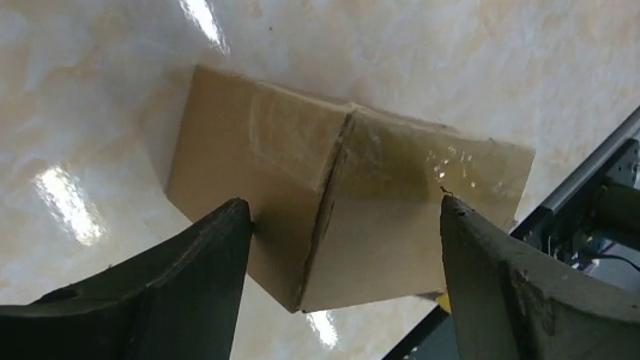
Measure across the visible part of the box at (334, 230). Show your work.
Physical size ≈ 6.0 cm
Edge pixels: (315, 310), (365, 109)
Size in pixels = √((365 − 315)² + (310 − 109)²) = 207 px
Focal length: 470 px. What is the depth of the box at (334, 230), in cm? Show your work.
Distance = focal length × physical size / size in pixels = 470 × 6.0 / 207 = 13.6 cm
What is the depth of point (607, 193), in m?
0.497
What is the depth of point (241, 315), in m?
0.254
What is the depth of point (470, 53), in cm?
31.9
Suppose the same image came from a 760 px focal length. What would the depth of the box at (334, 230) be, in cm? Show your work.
Distance = focal length × physical size / size in pixels = 760 × 6.0 / 207 = 22.0 cm
